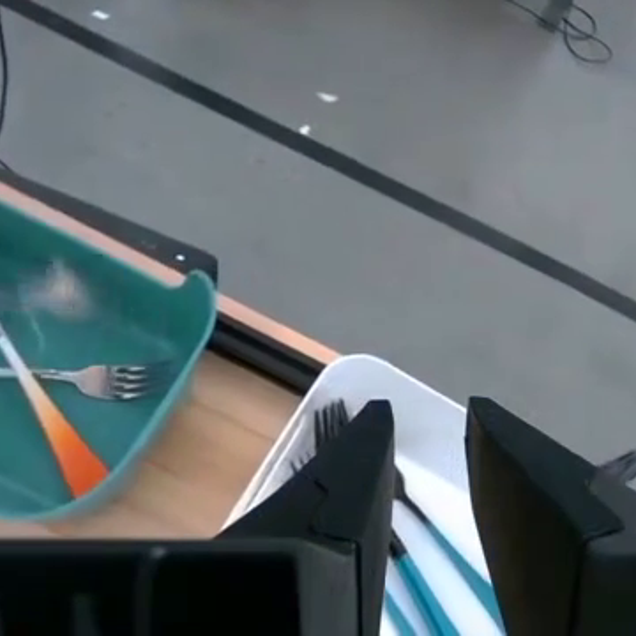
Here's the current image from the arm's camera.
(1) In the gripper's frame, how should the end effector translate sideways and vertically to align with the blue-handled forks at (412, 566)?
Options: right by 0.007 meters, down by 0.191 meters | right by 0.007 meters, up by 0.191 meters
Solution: right by 0.007 meters, down by 0.191 meters
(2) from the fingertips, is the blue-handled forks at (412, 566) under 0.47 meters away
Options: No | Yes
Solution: Yes
